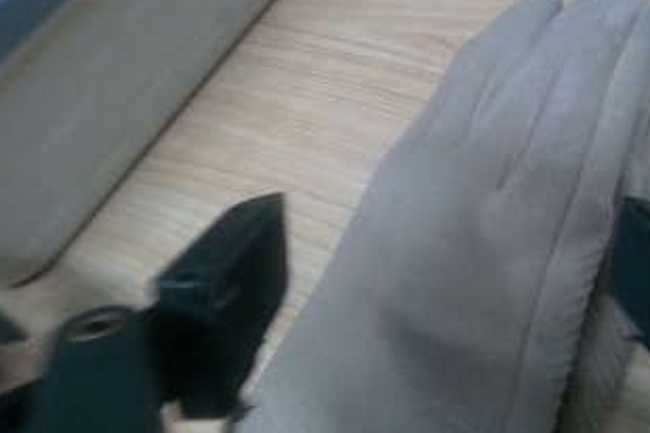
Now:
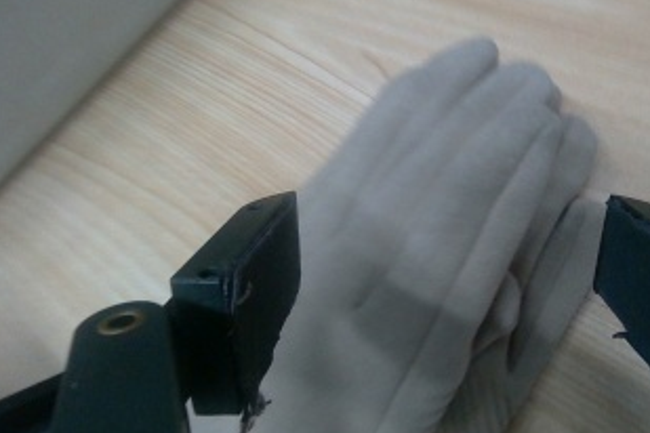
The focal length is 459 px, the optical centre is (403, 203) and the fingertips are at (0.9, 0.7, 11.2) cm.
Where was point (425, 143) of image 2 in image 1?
[503, 88]
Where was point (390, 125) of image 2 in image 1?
[464, 83]
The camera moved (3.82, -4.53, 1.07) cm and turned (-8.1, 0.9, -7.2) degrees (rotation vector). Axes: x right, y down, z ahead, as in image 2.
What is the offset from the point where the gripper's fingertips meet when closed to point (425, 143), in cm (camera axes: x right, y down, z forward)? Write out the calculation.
Match in image 1: (503, 88)
Lens distortion: small
With the camera's turn undone = (503, 88) rotated by (8.1, -0.9, 7.2) degrees = (518, 31)
Disparity in y = 31 - 143 = -112 px
Pixels from centre = 31 - 203 = -172 px
Depth = (focal length × move down - pixels from centre × move ahead) / disparity = (459 × (-4.53) - (-172) × 1.07) / (-112) = (-2079.27 - (-184.04)) / (-112) = -1895.23 / (-112) = 16.9 cm
Right of the camera = (x - centre x) × depth / focal length = (425 - 403) × 16.9 / 459 = 0.8 cm
Down from the camera = (y - centre y) × depth / focal length = (143 - 203) × 16.9 / 459 = -2.2 cm
From the fingertips = (right, down, depth) - fingertips = (0.8, -2.2, 16.9) - (0.9, 0.7, 11.2) = (-0.1, -2.9, 5.7) cm
Between the fingers? no
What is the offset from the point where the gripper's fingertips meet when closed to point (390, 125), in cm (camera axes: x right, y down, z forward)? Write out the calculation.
Match in image 1: (464, 83)
Lens distortion: small
With the camera's turn undone = (464, 83) rotated by (8.1, -0.9, 7.2) degrees = (479, 20)
Disparity in y = 20 - 125 = -105 px
Pixels from centre = 20 - 203 = -183 px
Depth = (focal length × move down - pixels from centre × move ahead) / disparity = (459 × (-4.53) - (-183) × 1.07) / (-105) = (-2079.27 - (-195.81)) / (-105) = -1883.46 / (-105) = 17.9 cm
Right of the camera = (x - centre x) × depth / focal length = (390 - 403) × 17.9 / 459 = -0.5 cm
Down from the camera = (y - centre y) × depth / focal length = (125 - 203) × 17.9 / 459 = -3.0 cm
From the fingertips = (right, down, depth) - fingertips = (-0.5, -3.0, 17.9) - (0.9, 0.7, 11.2) = (-1.4, -3.7, 6.7) cm
Between the fingers? no
